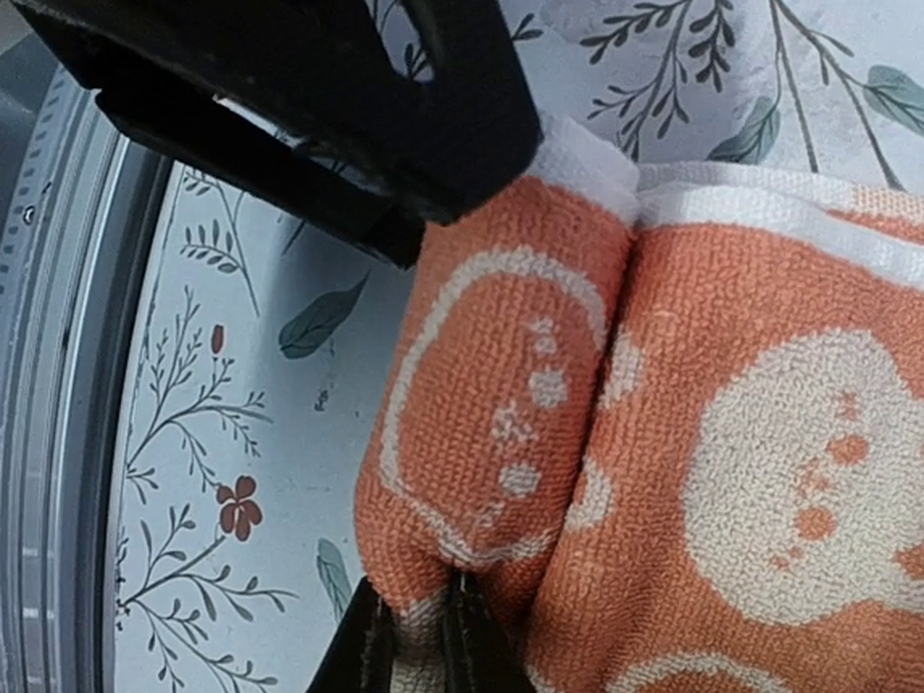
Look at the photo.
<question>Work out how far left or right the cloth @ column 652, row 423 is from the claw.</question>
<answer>right by 3.5 centimetres</answer>
